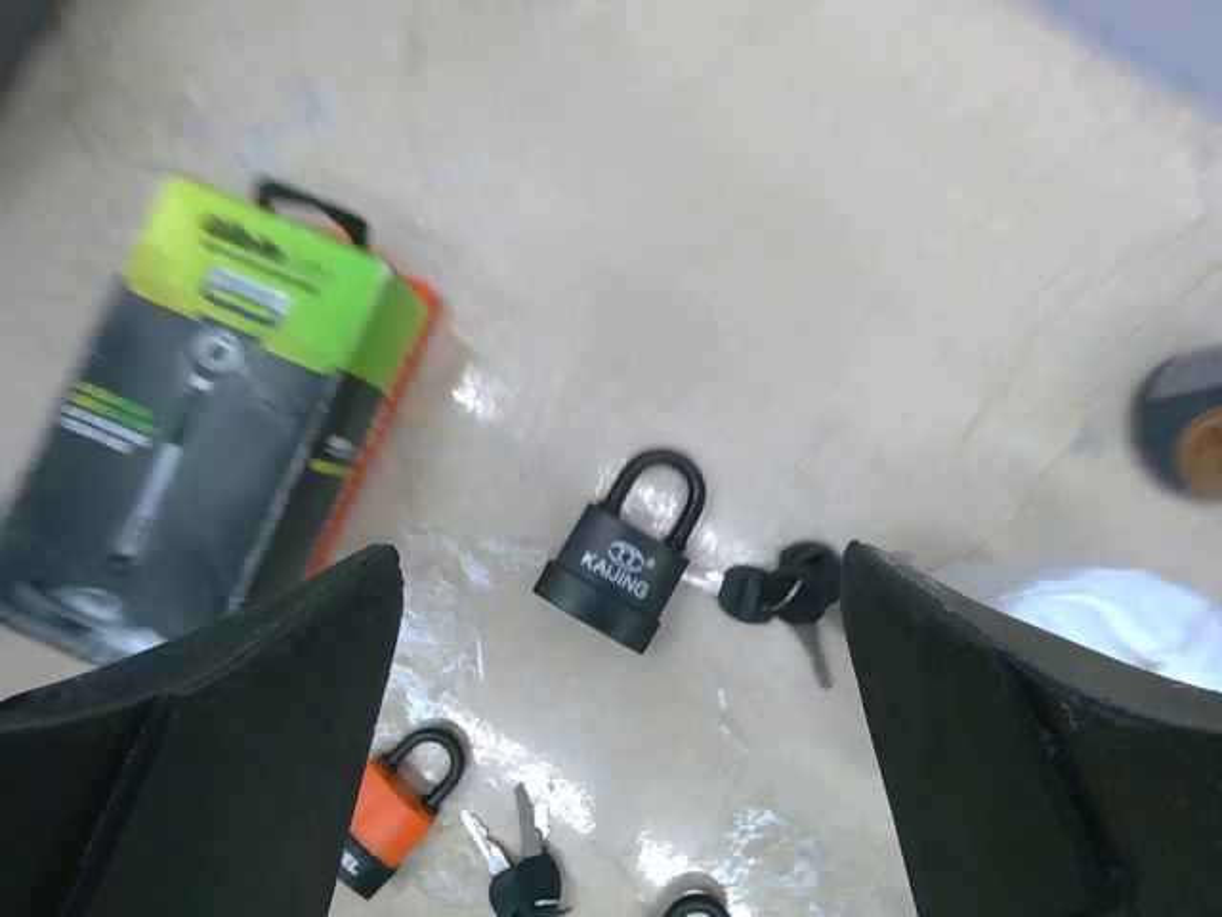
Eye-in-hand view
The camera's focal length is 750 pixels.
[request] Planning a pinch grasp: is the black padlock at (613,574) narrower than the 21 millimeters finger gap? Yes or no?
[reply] No.
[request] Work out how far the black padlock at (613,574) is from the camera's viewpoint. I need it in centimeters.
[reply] 32.8
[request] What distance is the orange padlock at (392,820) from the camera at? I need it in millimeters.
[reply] 324
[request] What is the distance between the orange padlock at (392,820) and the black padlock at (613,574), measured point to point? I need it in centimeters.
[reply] 14.4
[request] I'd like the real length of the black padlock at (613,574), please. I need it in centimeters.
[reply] 8.9
